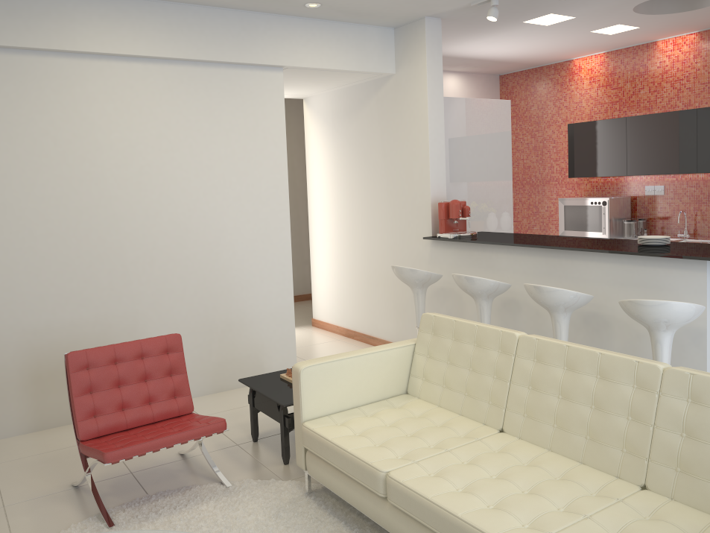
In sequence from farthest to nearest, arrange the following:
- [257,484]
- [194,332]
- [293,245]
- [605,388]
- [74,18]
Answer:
[293,245] > [194,332] > [74,18] > [257,484] > [605,388]

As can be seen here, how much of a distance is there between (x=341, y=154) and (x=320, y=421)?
13.6ft

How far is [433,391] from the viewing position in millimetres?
3812

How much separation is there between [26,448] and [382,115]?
421 centimetres

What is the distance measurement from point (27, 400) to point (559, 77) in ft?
23.2

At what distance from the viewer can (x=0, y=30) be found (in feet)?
14.6

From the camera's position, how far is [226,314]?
5.63 metres

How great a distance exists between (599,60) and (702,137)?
6.02 feet

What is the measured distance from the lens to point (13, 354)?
4.77 meters

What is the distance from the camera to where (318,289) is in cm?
796

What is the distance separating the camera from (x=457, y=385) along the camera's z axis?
3.67 meters

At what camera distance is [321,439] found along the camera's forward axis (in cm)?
342

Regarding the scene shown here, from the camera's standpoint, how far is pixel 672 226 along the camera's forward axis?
7.39 metres

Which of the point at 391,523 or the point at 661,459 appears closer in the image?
the point at 661,459

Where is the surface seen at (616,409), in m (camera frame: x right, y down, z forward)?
(1.12, 0.61, 2.86)

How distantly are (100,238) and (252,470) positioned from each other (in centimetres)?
216

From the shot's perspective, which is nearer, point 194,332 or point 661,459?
point 661,459

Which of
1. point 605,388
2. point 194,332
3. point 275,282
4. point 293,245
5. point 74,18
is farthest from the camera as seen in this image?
point 293,245

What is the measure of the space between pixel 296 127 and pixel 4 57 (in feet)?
17.7

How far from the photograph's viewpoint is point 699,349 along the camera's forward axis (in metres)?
4.05

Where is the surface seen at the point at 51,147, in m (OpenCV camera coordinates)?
(-2.21, -0.87, 4.77)

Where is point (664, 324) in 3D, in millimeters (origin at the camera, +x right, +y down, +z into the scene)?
(1738, 324, 3722)

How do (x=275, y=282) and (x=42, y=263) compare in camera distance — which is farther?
(x=275, y=282)
